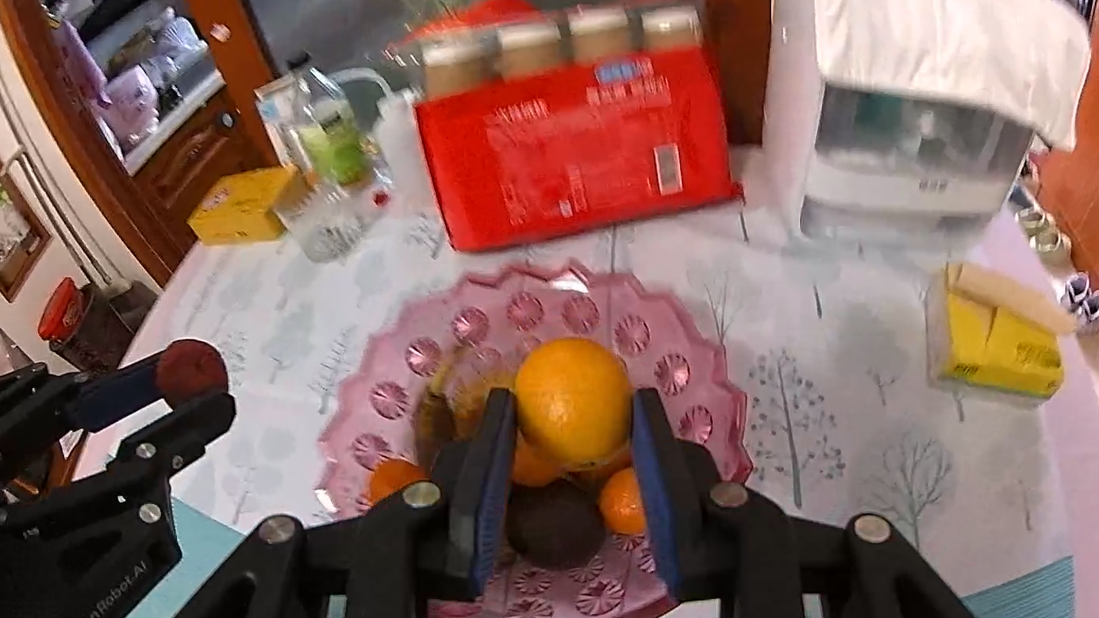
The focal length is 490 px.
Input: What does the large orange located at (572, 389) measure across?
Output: 1.1 inches
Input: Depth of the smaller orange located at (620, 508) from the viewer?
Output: 9.9 inches
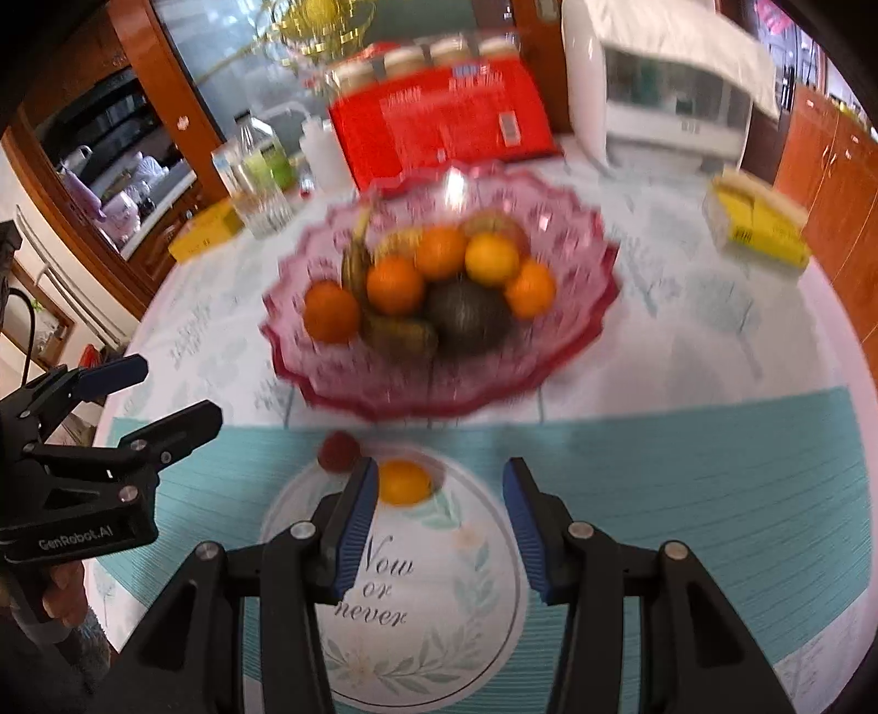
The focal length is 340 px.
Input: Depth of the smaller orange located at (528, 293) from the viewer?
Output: 8.3 inches
